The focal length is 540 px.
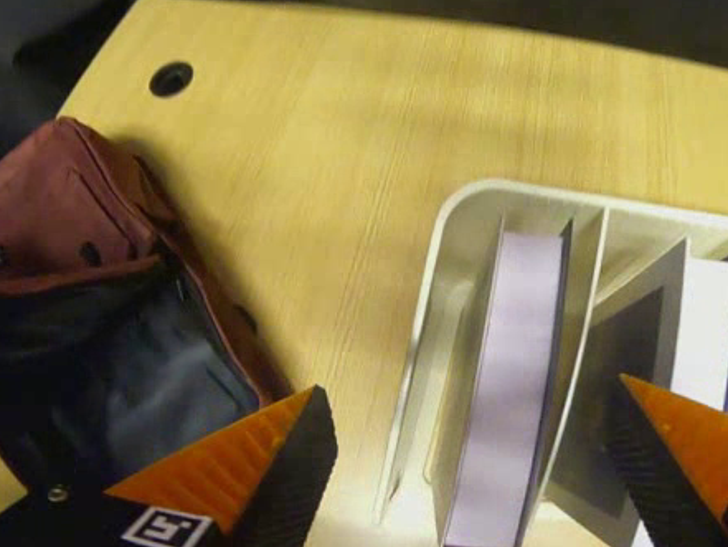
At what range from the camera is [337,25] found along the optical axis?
1.767 feet

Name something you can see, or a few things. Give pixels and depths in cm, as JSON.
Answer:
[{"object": "desk", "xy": [345, 154], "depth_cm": 49.1}]

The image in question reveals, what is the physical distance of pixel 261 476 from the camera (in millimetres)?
112

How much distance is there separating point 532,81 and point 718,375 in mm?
409

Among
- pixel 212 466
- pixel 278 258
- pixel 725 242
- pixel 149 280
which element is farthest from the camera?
pixel 278 258

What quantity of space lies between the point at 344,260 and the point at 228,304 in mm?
112

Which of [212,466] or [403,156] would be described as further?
[403,156]

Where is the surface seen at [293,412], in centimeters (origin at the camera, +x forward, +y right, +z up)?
(14.4, -2.0, -4.4)

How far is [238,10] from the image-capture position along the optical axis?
570 mm

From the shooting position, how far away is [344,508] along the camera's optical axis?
405 millimetres

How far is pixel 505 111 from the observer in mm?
477

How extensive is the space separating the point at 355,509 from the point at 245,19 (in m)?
0.597

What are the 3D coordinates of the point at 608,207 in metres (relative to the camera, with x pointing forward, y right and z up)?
(0.256, 0.126, 0.036)

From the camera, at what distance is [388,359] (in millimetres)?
433

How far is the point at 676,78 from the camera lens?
0.456m

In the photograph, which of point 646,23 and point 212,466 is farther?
point 646,23

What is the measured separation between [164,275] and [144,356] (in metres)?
0.083

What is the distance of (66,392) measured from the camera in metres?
0.416
